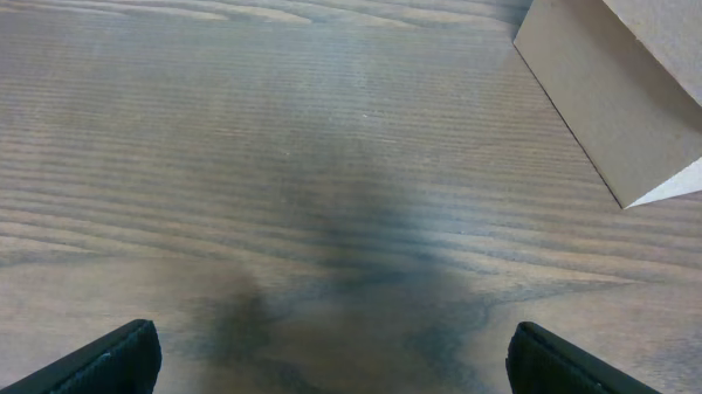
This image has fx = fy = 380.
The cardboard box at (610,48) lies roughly 0.203 meters from the fingertips.
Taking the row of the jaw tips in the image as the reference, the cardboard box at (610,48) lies above it.
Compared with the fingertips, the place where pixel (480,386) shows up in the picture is lower.
